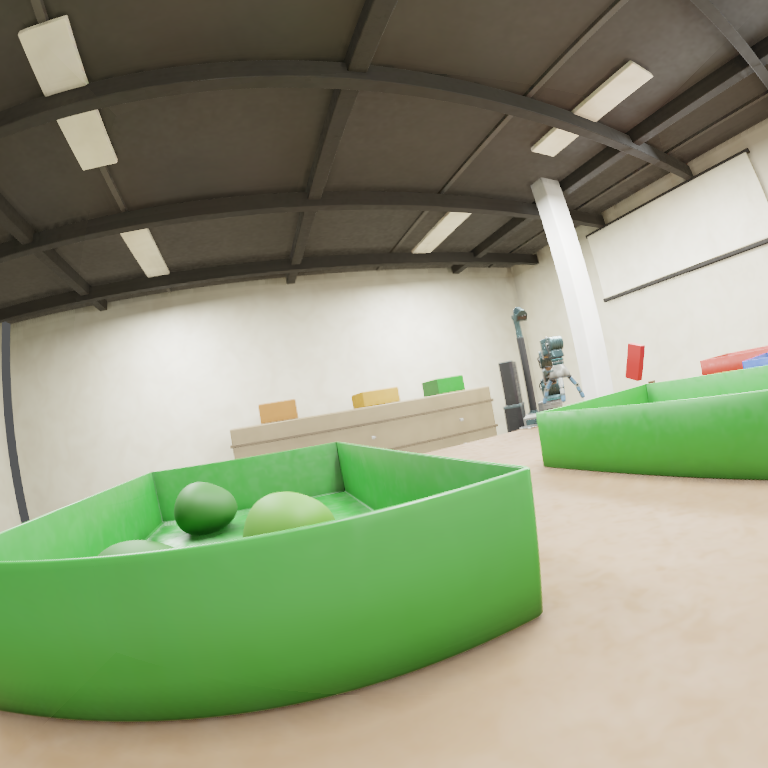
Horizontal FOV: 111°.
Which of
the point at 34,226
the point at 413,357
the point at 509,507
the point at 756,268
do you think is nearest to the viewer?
the point at 509,507

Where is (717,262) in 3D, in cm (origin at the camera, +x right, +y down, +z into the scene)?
(355.2, -129.4, 303.8)

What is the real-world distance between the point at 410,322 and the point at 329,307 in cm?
122.2

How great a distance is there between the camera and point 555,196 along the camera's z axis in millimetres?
3515

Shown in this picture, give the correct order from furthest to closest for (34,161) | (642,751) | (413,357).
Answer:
1. (413,357)
2. (34,161)
3. (642,751)

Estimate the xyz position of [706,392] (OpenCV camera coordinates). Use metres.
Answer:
(0.999, 0.026, 0.946)

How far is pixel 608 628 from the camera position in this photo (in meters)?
0.272

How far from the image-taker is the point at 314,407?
5.254 m

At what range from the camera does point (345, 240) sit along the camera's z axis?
4500 mm

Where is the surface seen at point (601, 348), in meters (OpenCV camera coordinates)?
(2.105, -0.344, 3.440)

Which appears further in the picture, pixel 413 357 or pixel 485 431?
pixel 413 357

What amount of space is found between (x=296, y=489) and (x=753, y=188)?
4.646 m

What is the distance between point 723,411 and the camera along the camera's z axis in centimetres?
49.8

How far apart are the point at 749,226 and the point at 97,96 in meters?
5.279

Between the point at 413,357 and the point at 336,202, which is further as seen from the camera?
the point at 413,357

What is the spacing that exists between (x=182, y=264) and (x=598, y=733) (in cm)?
494.2

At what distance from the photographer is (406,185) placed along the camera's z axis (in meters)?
3.450

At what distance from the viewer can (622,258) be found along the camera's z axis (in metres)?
4.243

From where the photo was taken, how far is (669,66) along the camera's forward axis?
168.5 cm

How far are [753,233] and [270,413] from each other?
5.492 metres

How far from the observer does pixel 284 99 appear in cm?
203.6

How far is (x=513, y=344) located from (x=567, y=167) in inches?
135.81

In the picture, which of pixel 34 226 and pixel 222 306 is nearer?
pixel 34 226
